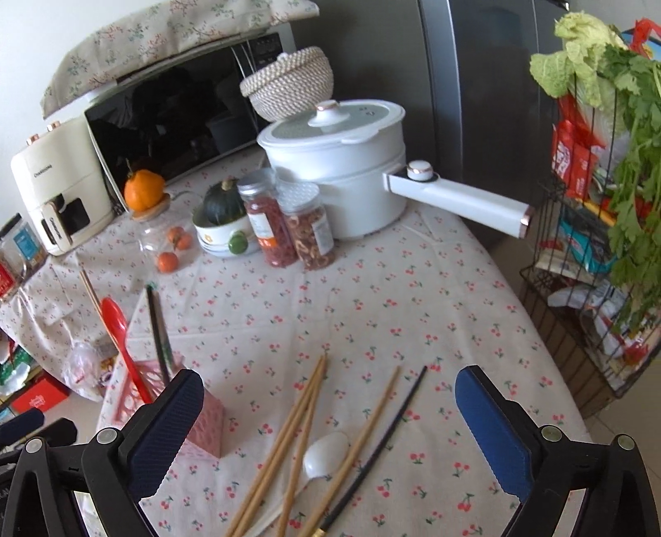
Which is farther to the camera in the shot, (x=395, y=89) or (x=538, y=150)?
(x=538, y=150)

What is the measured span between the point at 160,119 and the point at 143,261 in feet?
1.136

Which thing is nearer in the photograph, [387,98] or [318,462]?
[318,462]

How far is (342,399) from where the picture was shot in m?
0.311

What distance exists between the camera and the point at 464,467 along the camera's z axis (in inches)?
8.87

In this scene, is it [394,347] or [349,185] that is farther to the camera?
[349,185]

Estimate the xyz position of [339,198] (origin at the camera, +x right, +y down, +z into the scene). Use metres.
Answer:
(0.009, -0.115, 0.433)

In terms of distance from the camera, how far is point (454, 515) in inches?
7.58

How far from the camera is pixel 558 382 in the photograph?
0.254m

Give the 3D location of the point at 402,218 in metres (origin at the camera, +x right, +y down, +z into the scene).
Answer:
(0.120, -0.104, 0.520)

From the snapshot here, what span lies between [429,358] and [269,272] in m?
0.282

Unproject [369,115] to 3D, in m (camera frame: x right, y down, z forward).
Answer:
(0.057, -0.252, 0.429)

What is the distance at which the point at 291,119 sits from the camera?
494mm

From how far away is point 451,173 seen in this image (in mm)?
609

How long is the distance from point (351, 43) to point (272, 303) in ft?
2.138

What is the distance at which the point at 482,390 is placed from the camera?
74mm

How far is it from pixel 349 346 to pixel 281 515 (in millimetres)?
209

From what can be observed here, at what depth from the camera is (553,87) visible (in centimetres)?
22.4

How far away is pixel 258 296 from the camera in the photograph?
0.450 metres

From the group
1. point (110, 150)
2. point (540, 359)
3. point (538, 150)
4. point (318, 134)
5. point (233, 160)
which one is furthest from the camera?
point (538, 150)

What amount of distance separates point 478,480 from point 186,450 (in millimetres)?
285

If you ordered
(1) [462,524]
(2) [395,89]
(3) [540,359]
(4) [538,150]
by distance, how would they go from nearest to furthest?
(1) [462,524] → (3) [540,359] → (2) [395,89] → (4) [538,150]

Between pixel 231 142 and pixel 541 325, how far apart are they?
0.749 meters
